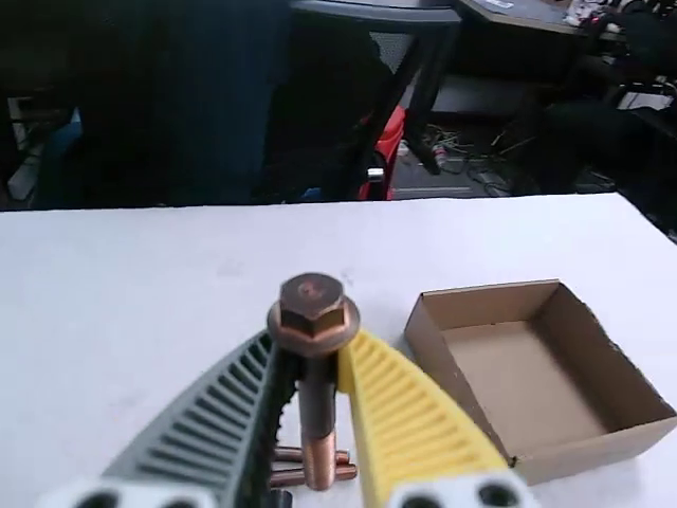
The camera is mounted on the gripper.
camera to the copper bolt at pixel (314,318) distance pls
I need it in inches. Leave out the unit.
4.3

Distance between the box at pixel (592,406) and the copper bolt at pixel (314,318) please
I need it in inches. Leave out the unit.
18.1

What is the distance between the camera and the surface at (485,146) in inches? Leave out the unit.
100.0

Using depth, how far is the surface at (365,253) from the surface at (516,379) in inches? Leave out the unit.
9.0

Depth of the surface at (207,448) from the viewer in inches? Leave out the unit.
3.4

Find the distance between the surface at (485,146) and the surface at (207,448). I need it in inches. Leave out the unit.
104.3

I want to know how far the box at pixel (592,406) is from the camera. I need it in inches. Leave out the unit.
18.4

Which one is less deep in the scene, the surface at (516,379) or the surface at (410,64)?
surface at (516,379)

